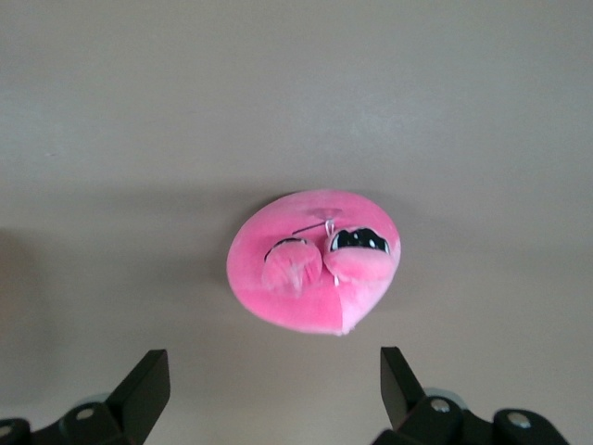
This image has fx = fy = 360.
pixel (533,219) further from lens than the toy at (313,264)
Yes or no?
yes
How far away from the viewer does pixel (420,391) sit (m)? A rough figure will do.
Depth: 0.11 metres.
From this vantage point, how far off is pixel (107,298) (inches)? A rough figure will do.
Pixel (107,298) sits about 18 inches away.
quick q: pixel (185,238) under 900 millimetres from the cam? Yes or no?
yes
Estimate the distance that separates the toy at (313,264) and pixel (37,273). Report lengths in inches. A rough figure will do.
It comes to 15 inches.
